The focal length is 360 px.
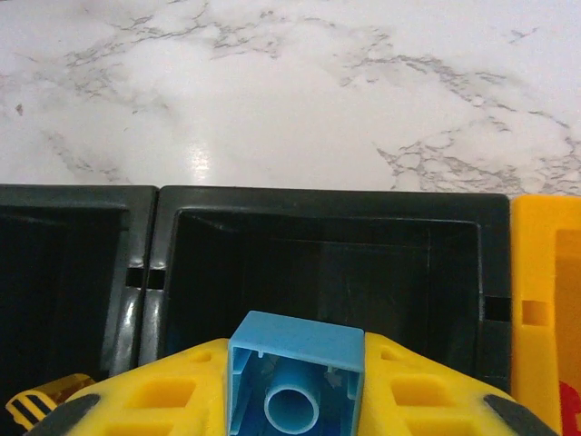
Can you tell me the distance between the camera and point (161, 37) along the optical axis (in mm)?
241

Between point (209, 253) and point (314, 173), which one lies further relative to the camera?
point (314, 173)

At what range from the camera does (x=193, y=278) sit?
0.14 metres

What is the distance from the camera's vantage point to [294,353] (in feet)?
0.27

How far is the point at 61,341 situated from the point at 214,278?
0.13m

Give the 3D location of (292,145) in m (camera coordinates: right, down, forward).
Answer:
(0.001, -0.044, 0.209)

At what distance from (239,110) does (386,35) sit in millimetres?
97

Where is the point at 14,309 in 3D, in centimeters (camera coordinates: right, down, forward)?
(-15.2, 4.9, 19.5)

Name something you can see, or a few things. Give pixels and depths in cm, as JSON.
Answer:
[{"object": "yellow-orange container", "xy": [545, 299], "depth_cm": 10.2}, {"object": "blue lego", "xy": [296, 363], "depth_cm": 8.8}]

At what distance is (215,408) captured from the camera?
0.07 metres

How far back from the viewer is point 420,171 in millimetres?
192

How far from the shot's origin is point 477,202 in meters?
0.11

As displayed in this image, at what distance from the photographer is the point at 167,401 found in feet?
0.24

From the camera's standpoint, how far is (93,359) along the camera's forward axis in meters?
0.21

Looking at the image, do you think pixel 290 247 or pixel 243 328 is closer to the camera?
pixel 243 328

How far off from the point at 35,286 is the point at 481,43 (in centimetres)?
28.9

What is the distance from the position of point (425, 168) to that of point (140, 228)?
14.5 cm

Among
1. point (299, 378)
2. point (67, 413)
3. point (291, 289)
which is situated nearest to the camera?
point (67, 413)
